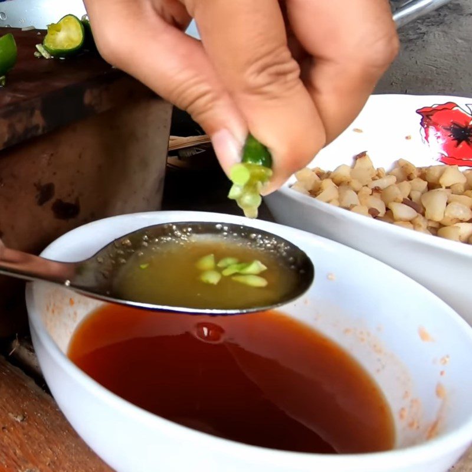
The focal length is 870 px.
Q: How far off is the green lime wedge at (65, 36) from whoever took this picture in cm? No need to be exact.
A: 47
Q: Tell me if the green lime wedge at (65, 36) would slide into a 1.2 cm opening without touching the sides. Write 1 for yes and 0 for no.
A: 0
